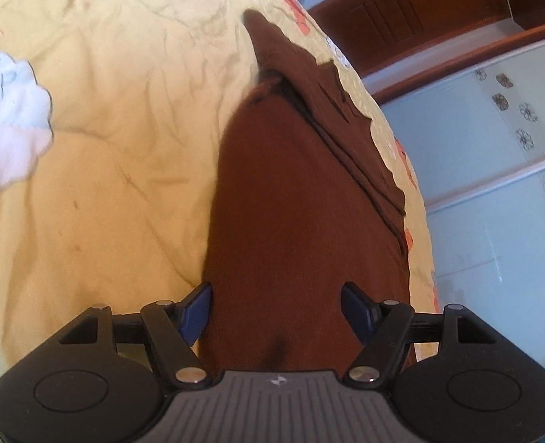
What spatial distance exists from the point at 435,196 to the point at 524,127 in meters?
0.58

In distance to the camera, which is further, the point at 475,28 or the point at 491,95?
the point at 475,28

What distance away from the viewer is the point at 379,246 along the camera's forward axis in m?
0.39

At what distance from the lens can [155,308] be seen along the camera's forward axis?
9.4 centimetres

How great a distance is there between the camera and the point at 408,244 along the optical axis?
21.93 inches

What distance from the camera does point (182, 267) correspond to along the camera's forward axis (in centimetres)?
14.5

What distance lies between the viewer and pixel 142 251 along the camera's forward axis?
129mm

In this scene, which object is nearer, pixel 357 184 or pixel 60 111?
pixel 60 111

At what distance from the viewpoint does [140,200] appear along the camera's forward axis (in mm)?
136

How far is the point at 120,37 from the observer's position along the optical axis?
0.14 metres

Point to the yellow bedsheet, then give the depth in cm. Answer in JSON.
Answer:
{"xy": [104, 152], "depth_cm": 12.4}

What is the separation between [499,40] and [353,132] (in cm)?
156.6

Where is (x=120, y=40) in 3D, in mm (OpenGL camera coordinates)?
(-97, 114, -142)

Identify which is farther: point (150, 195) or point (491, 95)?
point (491, 95)

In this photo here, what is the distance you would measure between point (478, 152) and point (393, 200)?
91.1cm

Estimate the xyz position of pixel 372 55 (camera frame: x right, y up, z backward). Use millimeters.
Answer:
(912, 1528, -2310)

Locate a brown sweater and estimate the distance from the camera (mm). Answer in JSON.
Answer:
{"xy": [301, 212], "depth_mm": 248}

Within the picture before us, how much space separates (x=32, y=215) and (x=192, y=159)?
102mm

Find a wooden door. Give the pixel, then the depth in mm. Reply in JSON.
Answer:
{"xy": [419, 6], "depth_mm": 1793}

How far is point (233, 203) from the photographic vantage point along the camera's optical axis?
0.614ft
